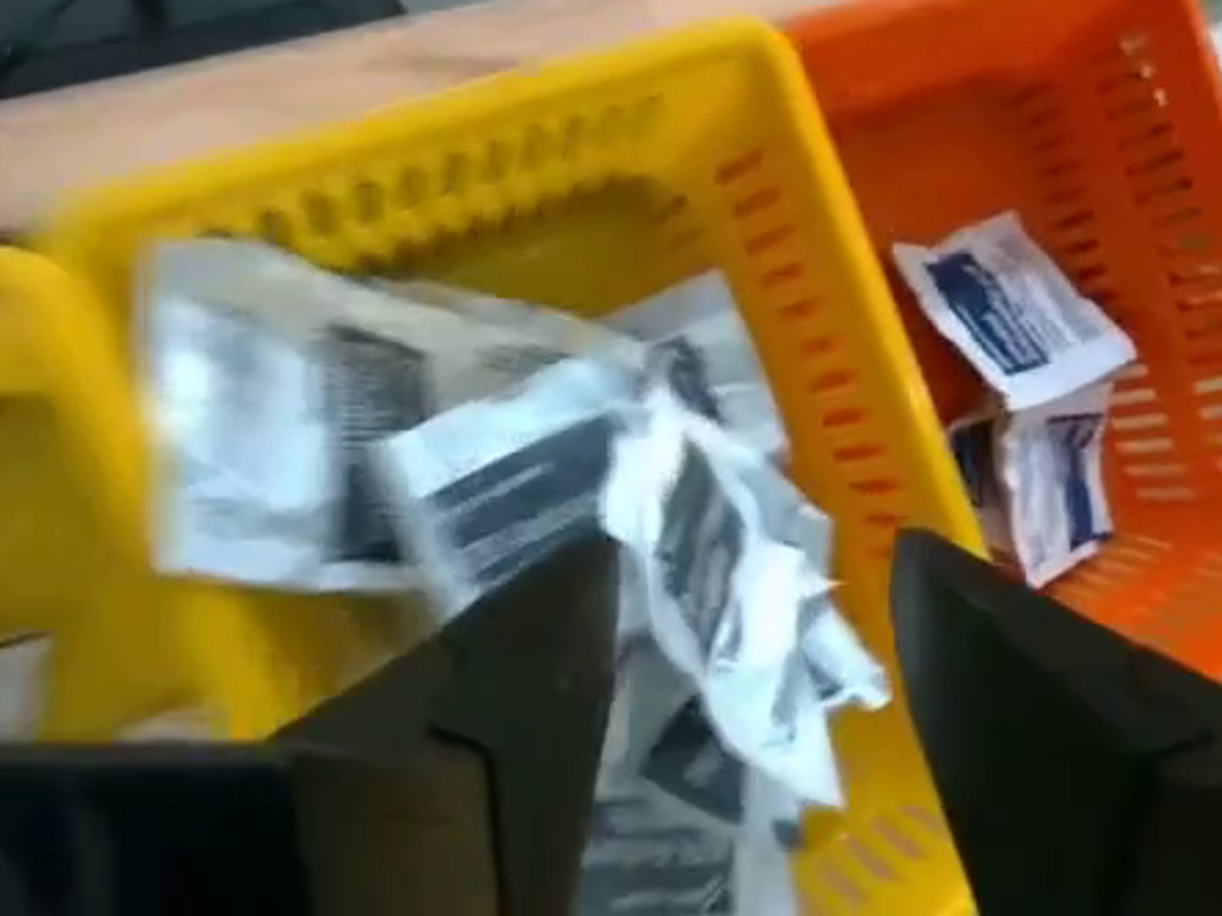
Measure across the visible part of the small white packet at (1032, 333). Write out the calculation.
True span ≈ 4.9 cm
Opposite edges: (950, 239), (1080, 388)
Apparent span = √((1080 - 950)² + (388 - 239)²) = 198 px
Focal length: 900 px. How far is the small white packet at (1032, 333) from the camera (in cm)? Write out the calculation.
Distance from the camera = focal length · true span / apparent span = 900 · 4.9 / 198 = 22.3 cm
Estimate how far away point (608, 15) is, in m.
0.20
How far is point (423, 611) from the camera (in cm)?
13.4
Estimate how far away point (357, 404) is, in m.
0.13
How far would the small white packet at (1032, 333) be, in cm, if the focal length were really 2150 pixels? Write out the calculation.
Distance from the camera = focal length · true span / apparent span = 2150 · 4.9 / 198 = 53.2 cm
